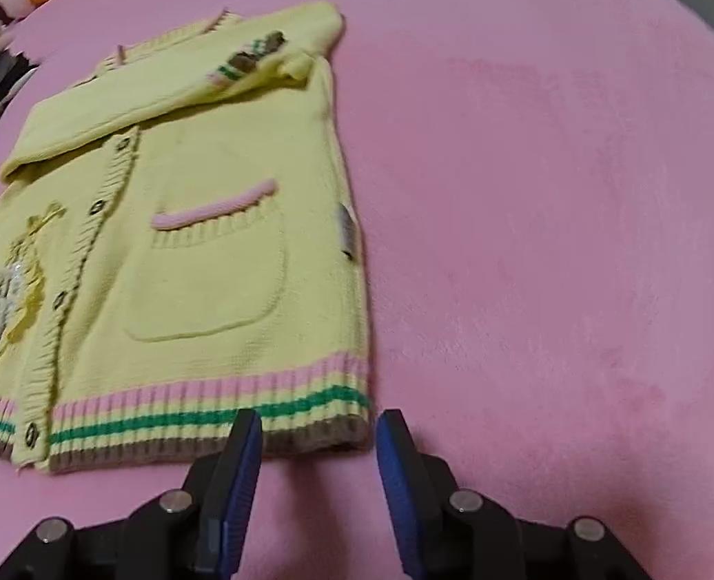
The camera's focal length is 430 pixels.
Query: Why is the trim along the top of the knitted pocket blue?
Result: The trim along the top of the pocket is actually pink, not blue.
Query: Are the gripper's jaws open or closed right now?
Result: They are open.
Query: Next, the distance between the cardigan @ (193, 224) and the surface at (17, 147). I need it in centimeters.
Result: About 27.3 cm.
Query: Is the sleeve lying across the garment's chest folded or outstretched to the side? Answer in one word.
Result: Folded
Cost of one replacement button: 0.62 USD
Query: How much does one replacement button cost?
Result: One replacement button costs 0.62 USD.
